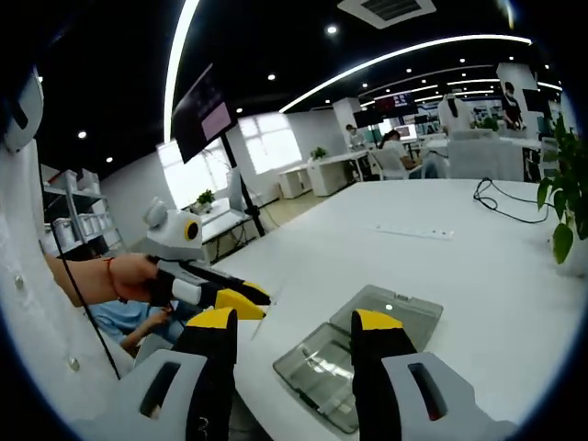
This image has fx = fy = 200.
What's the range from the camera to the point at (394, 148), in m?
1.793 m, roughly.
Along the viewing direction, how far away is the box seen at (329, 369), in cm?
23.9 cm, roughly.
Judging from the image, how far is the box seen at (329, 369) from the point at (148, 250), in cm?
31.2 cm
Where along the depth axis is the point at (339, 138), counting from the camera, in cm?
Maybe 631.1 cm.
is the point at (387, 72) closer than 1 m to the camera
nope
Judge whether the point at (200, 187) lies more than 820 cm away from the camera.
nope
